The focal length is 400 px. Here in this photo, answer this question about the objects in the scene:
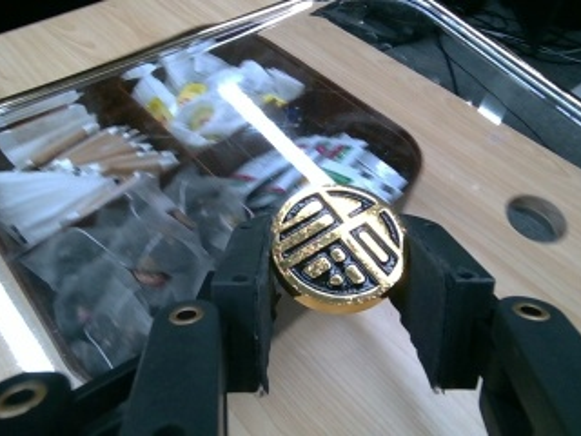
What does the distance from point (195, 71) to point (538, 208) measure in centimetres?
32.1

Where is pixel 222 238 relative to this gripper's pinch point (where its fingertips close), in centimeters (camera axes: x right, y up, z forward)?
(-5.3, -0.6, 12.9)

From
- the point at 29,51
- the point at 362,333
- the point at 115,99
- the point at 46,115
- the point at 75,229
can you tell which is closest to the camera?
the point at 75,229

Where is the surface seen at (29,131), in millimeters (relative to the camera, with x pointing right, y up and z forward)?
(-195, 65, 301)

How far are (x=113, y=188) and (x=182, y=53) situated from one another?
0.163 meters

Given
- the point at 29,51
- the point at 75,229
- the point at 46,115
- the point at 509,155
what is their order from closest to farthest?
the point at 75,229 → the point at 46,115 → the point at 509,155 → the point at 29,51

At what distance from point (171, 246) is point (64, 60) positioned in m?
0.318

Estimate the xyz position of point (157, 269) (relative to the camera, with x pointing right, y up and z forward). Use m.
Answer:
(-0.079, -0.031, 0.238)

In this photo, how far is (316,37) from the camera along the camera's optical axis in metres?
0.471

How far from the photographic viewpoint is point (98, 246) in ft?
0.785

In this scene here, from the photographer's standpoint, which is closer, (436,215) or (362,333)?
(362,333)

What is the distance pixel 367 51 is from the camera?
0.456m

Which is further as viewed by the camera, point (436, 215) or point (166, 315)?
point (436, 215)

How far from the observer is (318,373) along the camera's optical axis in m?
0.249

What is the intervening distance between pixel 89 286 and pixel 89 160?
0.111 m

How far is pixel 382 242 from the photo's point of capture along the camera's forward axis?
0.307ft

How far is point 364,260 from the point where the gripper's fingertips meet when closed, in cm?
2.2

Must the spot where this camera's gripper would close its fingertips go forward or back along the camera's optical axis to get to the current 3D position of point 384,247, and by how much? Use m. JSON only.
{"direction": "back", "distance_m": 0.019}

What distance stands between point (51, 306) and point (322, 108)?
23.1 cm

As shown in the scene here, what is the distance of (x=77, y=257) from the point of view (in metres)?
0.233

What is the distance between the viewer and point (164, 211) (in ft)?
0.831

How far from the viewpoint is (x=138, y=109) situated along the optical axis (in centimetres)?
31.4

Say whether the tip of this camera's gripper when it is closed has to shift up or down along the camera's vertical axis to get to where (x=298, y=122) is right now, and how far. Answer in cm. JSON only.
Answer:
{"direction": "up", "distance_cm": 8.1}

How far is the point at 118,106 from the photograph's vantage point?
330 millimetres

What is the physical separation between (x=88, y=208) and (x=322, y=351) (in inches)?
6.97

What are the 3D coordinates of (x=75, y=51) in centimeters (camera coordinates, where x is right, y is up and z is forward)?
(-23.9, 18.5, 44.4)

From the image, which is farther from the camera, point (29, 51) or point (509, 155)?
point (29, 51)
